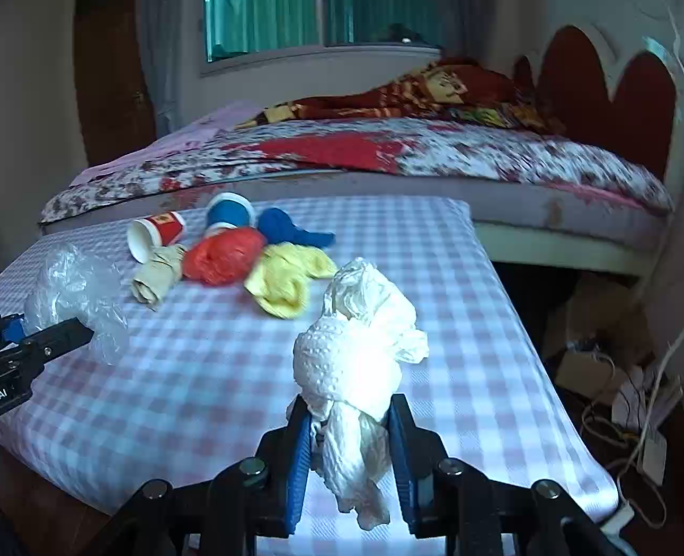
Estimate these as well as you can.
point (509, 105) camera range: 111.9 centimetres
point (394, 409) camera range: 9.6 centimetres
point (135, 170) camera range: 69.6 centimetres
point (409, 478) camera range: 6.7 centimetres
point (278, 129) camera range: 99.6 centimetres
point (524, 462) camera range: 15.5 centimetres
point (486, 259) distance from lens: 38.1 centimetres
